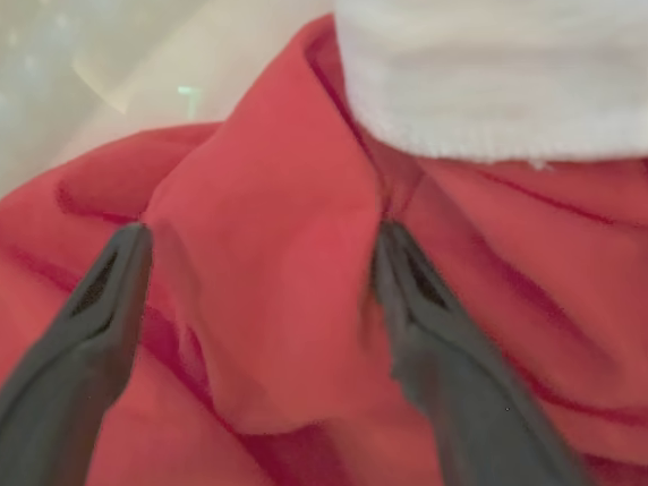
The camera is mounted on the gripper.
Question: Between pixel [3, 121] and pixel [26, 163], what's the distance in millimetres?
Answer: 12 millimetres

Question: Between pixel [49, 34] and pixel [147, 86], what's the distance in millimetres?
Answer: 27 millimetres

Question: Between pixel [169, 23] and pixel [111, 122], what's the distance in millimetres?
Answer: 30 millimetres

Question: What is the distance between the camera and pixel [169, 23] in millimetres?
Answer: 129 millimetres

Question: Compute the depth of pixel [49, 34] in camera coordinates. [millimetres]
Answer: 125 millimetres

